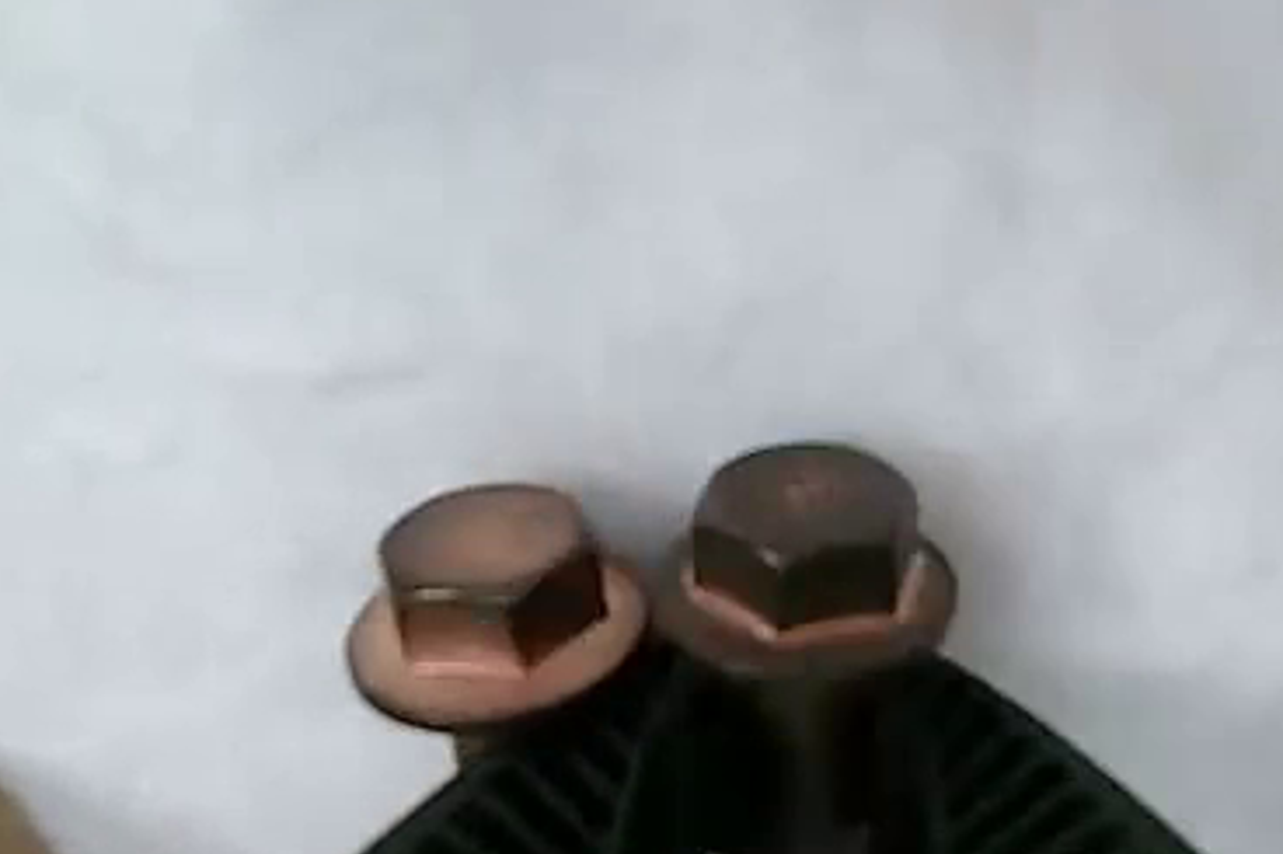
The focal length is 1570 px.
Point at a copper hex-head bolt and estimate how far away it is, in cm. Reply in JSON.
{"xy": [500, 611], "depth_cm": 10.7}
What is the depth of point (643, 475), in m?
0.123
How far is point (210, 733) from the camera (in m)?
0.135
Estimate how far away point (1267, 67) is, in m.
0.109
